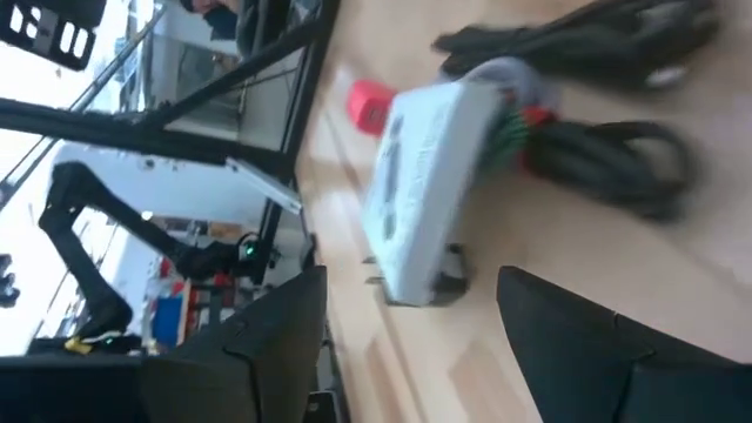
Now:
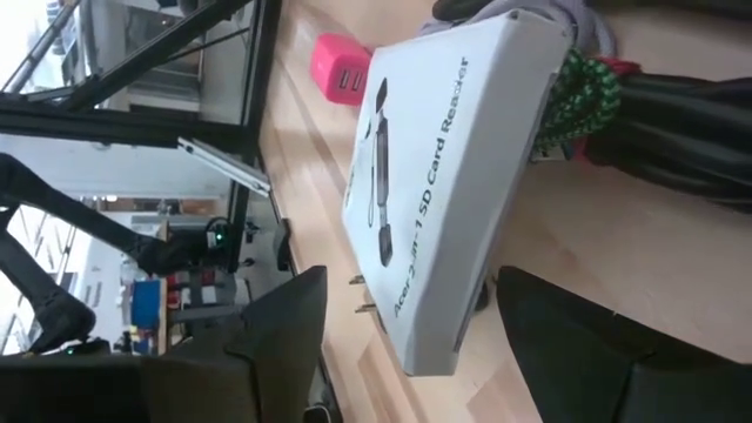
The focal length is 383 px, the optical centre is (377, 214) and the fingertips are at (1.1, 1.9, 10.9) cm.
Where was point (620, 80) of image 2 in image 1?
[537, 119]
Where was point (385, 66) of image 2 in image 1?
[399, 108]
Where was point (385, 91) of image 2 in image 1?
[399, 122]
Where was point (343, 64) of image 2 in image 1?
[372, 104]
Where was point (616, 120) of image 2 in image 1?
[532, 147]
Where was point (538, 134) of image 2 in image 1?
[485, 153]
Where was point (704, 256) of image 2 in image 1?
[600, 241]
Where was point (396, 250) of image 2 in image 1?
[395, 226]
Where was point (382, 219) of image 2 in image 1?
[387, 210]
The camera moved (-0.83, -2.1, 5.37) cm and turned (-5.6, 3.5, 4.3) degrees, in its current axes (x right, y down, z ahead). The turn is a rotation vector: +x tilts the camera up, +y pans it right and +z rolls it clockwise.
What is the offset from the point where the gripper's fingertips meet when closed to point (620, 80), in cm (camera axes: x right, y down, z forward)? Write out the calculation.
Match in image 1: (537, 119)
Lens distortion: small
Corrected for the turn = (537, 119) rotated by (5.6, -3.5, -4.3) degrees = (506, 70)
Parallax in x = 506 − 620 = -114 px
Pixels from centre = 506 − 377 = 129 px
Depth = (focal length × move right − pixels from centre × move ahead) ÷ parallax = (383 × (-0.83) − 129 × 5.37) ÷ (-114) = (-317.89 − 692.73) ÷ (-114) = -1010.62 ÷ (-114) = 8.9 cm
Right of the camera = (x − centre x) × depth ÷ focal length = (620 − 377) × 8.9 ÷ 383 = 5.6 cm
Down from the camera = (y − centre y) × depth ÷ focal length = (80 − 214) × 8.9 ÷ 383 = -3.1 cm
Offset = (right, down, depth) − fingertips = (5.6, -3.1, 8.9) − (1.1, 1.9, 10.9) = (4.5, -5.0, -2.0) cm
Between the fingers? no
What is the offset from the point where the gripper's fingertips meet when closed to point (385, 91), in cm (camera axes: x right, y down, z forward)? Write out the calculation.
Match in image 1: (399, 122)
Lens distortion: small
Corrected for the turn = (399, 122) rotated by (5.6, -3.5, -4.3) degrees = (367, 81)
Parallax in x = 367 − 385 = -18 px
Pixels from centre = 367 − 377 = -10 px
Depth = (focal length × move right − pixels from centre × move ahead) ÷ parallax = (383 × (-0.83) − (-10) × 5.37) ÷ (-18) = (-317.89 − (-53.7)) ÷ (-18) = -264.19 ÷ (-18) = 14.7 cm
Right of the camera = (x − centre x) × depth ÷ focal length = (385 − 377) × 14.7 ÷ 383 = 0.3 cm
Down from the camera = (y − centre y) × depth ÷ focal length = (91 − 214) × 14.7 ÷ 383 = -4.7 cm
Offset = (right, down, depth) − fingertips = (0.3, -4.7, 14.7) − (1.1, 1.9, 10.9) = (-0.8, -6.6, 3.8) cm
Between the fingers? no
